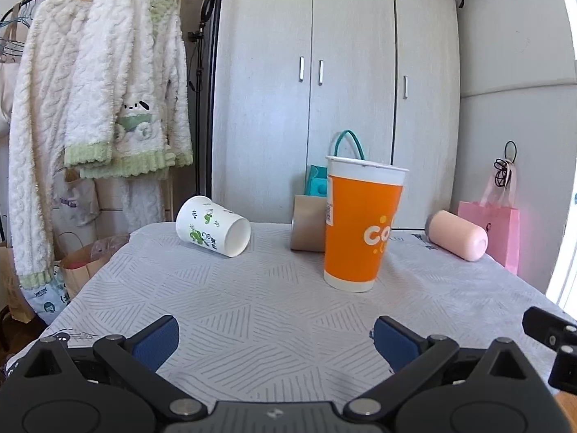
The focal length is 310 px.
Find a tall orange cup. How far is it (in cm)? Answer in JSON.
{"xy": [363, 224], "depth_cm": 29.1}
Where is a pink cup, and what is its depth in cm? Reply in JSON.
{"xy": [457, 236], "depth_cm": 43.4}
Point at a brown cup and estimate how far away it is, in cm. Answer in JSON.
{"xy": [307, 230], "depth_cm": 39.4}
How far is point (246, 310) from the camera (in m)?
0.278
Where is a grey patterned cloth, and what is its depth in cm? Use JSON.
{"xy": [269, 306], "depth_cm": 28.6}
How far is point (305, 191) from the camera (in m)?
1.087
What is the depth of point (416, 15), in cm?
91.3
